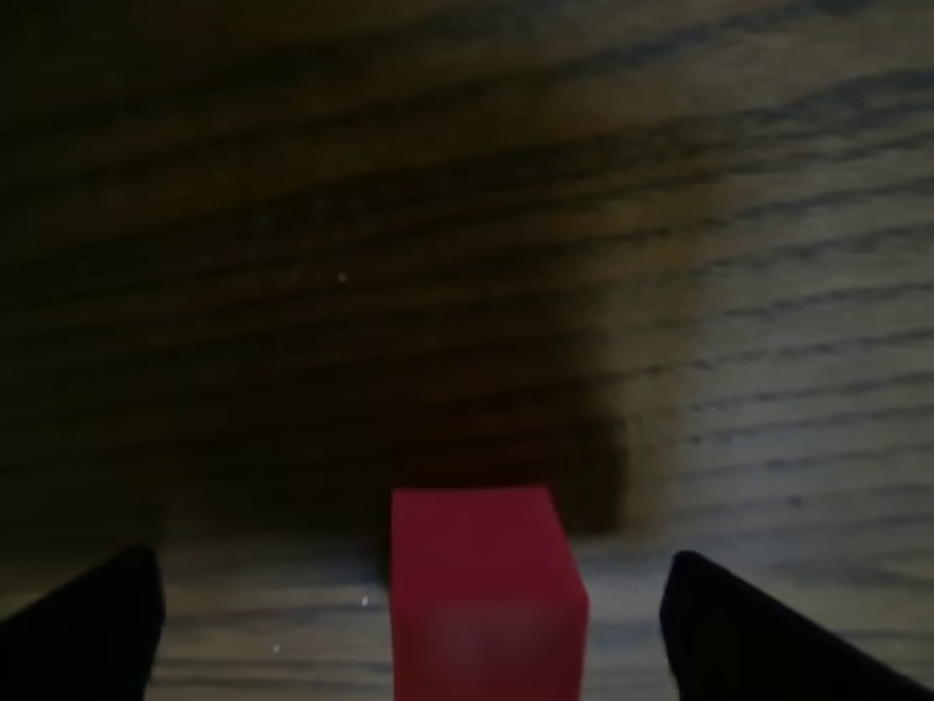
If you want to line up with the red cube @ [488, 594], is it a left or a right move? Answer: Right
